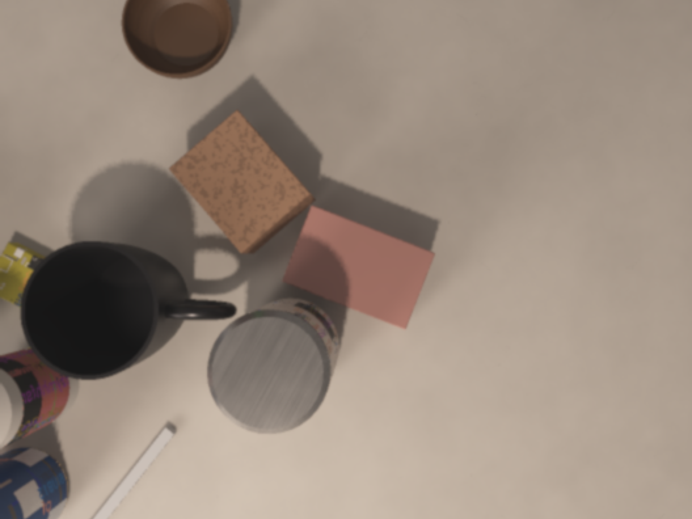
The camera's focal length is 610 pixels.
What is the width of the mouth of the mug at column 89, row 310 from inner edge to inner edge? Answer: 8.2 cm
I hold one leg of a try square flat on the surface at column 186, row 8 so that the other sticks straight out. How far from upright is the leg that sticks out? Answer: 3 degrees
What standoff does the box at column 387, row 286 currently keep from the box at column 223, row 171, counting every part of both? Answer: 0.5 cm
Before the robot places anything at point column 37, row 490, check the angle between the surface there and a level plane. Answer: 90 degrees
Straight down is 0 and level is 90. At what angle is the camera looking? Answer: 2 degrees
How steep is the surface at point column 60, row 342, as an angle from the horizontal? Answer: 88 degrees
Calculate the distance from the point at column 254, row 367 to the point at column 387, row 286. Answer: 11.7 cm
